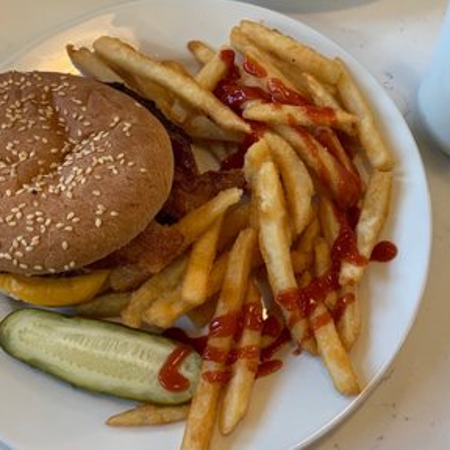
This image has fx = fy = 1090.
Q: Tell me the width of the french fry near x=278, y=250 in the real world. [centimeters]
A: 1.2
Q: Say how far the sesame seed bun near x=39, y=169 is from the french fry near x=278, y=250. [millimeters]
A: 108
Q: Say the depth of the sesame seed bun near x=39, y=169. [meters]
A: 0.469
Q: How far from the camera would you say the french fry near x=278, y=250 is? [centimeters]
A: 46.5
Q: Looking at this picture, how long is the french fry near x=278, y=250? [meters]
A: 0.081
